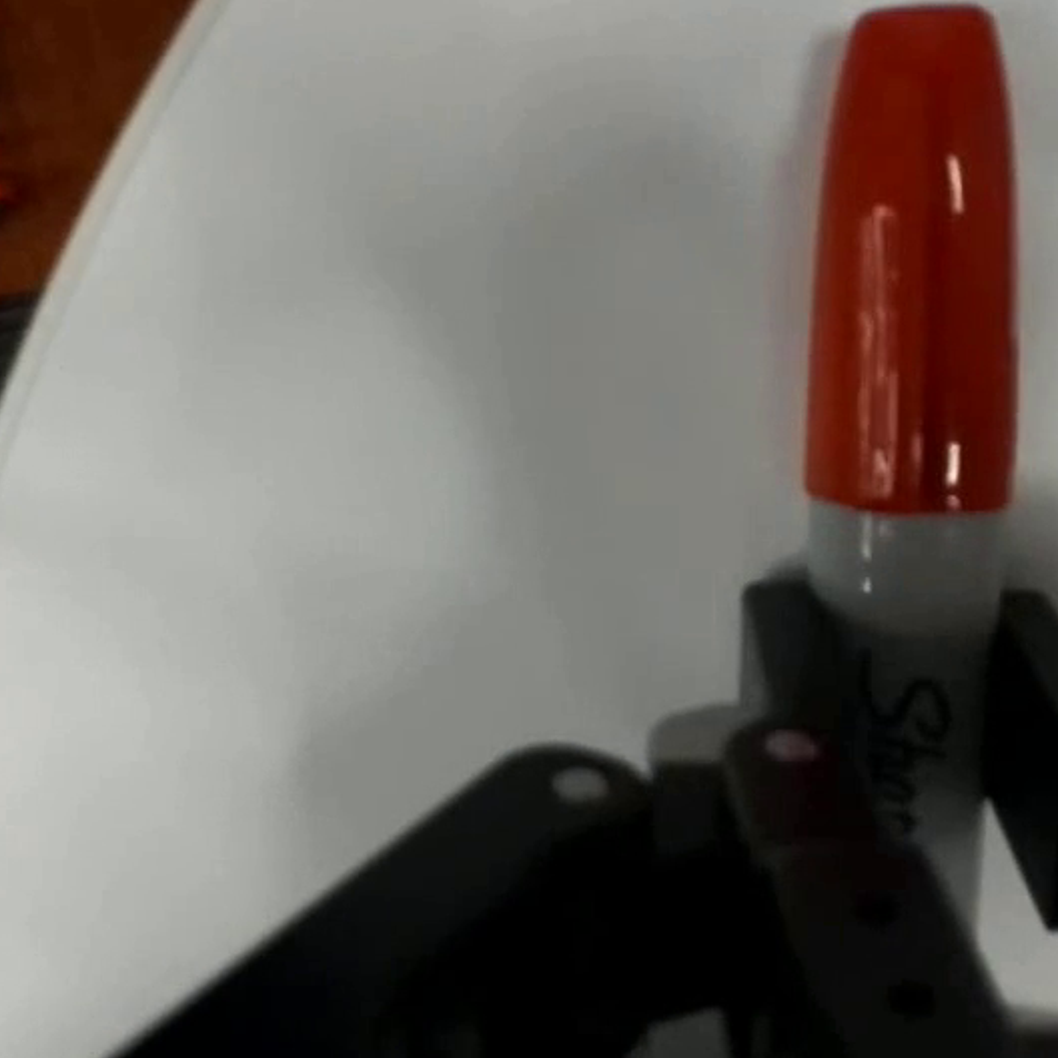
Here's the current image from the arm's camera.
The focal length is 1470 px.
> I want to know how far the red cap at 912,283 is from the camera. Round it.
14 centimeters.
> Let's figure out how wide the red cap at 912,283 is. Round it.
2 centimeters.
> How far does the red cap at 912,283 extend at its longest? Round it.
5 centimeters.
